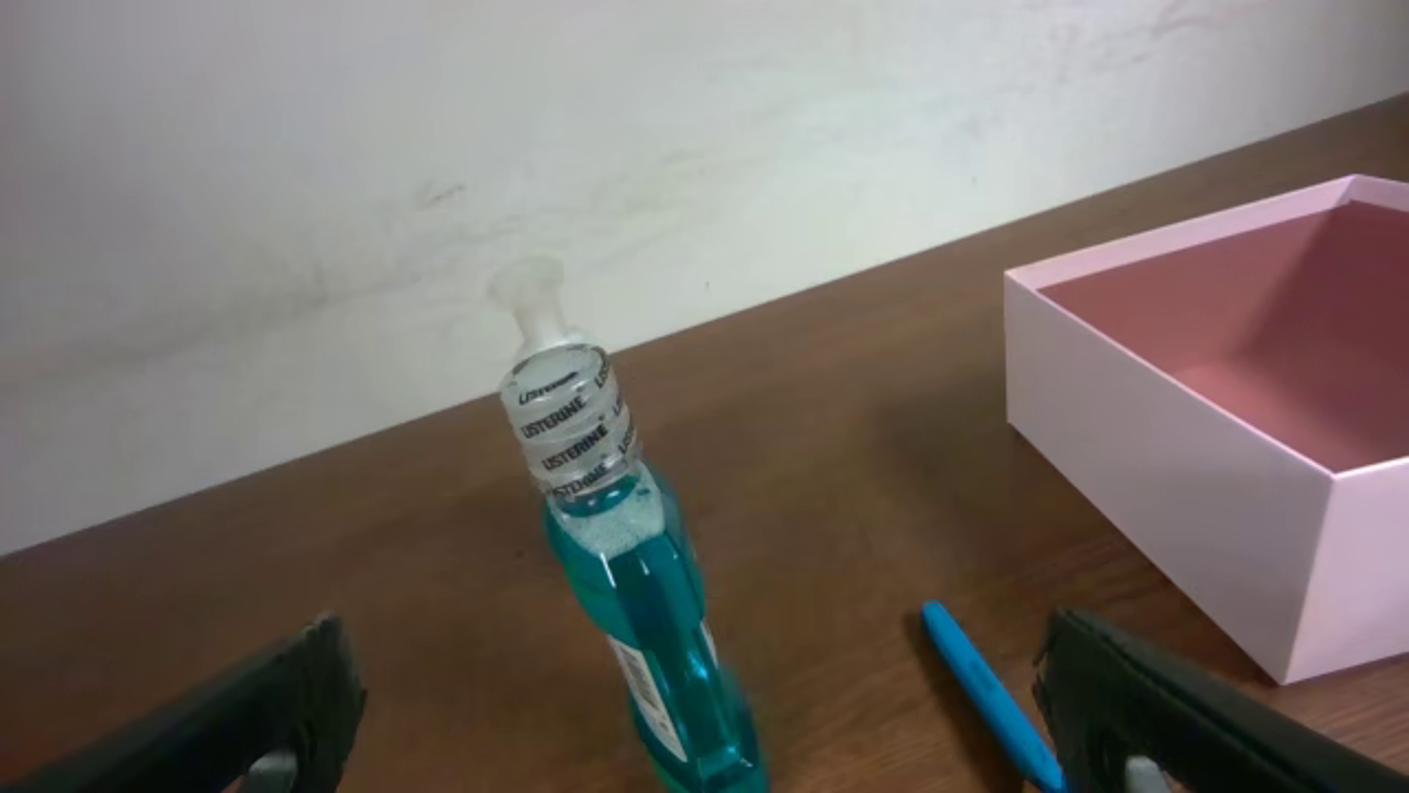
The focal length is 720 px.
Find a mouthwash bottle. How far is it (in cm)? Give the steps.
Position in the image: (630, 595)
Opposite edges: (558, 556), (678, 513)
Size in pixels = √((678 - 558)² + (556 - 513)²) = 127 px
Physical size ≈ 3.7 cm
Depth = focal length · physical size / size in pixels = 720 · 3.7 / 127 = 21.0 cm
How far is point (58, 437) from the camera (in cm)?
55.6
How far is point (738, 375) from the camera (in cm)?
54.0
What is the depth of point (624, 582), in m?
0.190
